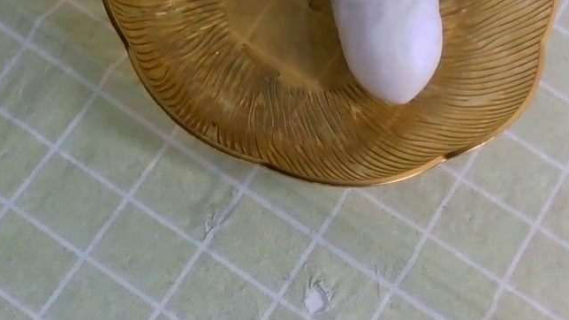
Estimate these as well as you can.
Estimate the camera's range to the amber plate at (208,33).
approximately 18.2 inches
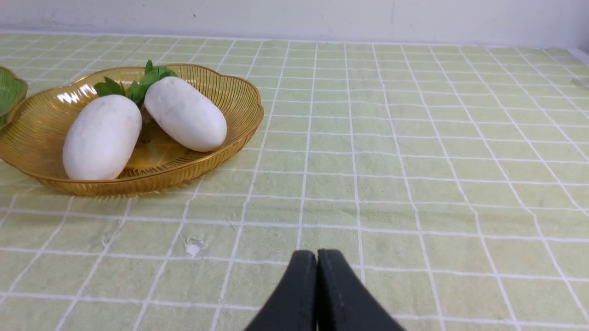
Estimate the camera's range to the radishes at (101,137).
approximately 14.2 inches
